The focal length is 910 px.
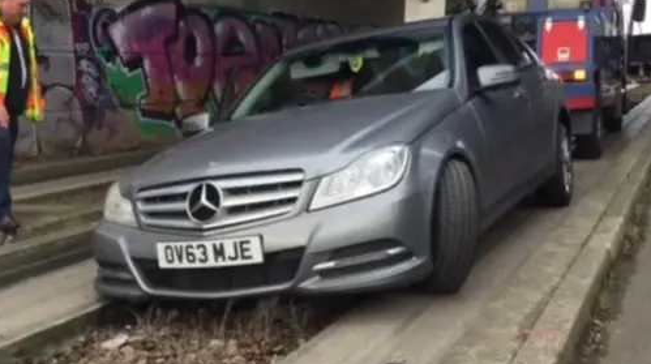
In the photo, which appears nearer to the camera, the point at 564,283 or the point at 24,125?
the point at 564,283

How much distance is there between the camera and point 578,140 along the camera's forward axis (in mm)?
10497

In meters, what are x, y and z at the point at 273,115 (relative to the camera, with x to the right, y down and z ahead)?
(-0.30, -0.39, 5.28)

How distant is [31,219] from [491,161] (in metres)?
3.52

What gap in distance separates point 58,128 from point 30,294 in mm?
5175

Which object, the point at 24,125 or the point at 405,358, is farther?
the point at 24,125

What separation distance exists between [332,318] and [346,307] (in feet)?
0.45

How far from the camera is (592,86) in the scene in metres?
10.5

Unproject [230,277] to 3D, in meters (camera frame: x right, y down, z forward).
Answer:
(-0.44, 0.44, 4.18)

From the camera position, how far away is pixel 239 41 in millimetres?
13830

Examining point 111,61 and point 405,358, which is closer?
point 405,358

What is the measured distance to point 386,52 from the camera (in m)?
5.67

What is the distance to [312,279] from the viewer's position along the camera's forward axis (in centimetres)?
409

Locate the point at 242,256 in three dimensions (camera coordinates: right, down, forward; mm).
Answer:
(-374, 333, 4067)

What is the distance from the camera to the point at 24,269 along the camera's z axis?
559cm

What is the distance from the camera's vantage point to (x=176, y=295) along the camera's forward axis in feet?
13.9

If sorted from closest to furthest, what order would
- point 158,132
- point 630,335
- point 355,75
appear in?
point 630,335 < point 355,75 < point 158,132

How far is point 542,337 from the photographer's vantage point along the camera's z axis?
151 inches

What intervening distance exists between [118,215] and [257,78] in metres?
1.77

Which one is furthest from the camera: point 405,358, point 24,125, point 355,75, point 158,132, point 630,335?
point 158,132

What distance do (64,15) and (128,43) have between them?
4.06 ft

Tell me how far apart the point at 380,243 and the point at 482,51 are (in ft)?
7.32

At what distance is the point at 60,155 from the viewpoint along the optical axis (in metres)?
9.93
